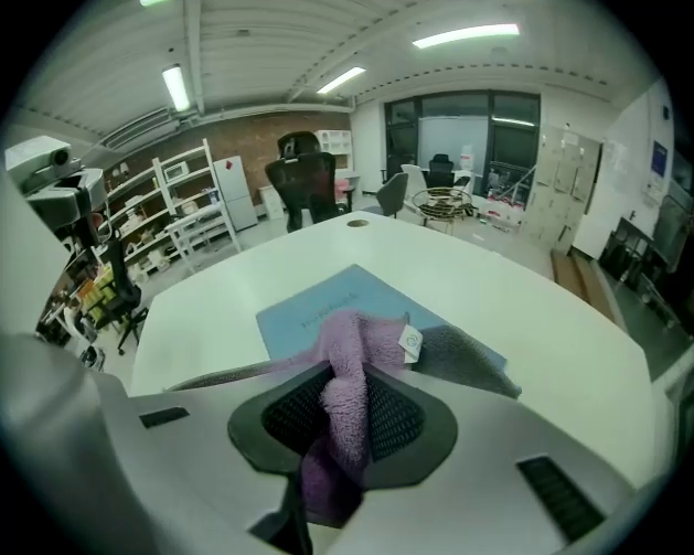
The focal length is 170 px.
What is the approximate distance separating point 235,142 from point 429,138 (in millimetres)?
4216

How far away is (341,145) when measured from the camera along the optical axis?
3.773 m

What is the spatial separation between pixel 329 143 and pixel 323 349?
493.8 cm

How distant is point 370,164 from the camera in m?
3.986

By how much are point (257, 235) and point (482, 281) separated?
3187 mm

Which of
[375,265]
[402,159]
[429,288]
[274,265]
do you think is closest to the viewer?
[429,288]

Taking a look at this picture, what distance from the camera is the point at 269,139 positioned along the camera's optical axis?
9.729 feet

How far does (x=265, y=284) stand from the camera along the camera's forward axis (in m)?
0.244

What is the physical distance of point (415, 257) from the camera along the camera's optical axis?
0.858 feet

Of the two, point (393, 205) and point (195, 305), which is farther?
point (393, 205)

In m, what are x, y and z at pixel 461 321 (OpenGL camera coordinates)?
(0.125, -0.047, -0.156)

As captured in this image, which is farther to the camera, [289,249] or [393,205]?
[393,205]

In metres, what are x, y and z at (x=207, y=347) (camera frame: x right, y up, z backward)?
(-0.166, -0.082, -0.155)

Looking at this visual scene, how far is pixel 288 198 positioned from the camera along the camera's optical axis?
3.700ft

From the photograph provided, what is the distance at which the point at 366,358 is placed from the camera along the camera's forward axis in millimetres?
101

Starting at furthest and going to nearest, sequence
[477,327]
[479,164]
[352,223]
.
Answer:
[479,164]
[352,223]
[477,327]

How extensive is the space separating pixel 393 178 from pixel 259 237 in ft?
7.580

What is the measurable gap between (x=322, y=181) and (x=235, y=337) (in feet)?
3.676

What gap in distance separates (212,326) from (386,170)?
487.9cm

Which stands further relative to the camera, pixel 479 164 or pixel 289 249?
pixel 479 164

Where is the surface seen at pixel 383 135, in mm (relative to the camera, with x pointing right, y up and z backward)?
(907, 3579, -3401)

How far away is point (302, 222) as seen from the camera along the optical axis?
1226 mm

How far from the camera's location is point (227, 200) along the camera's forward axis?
2.686 meters
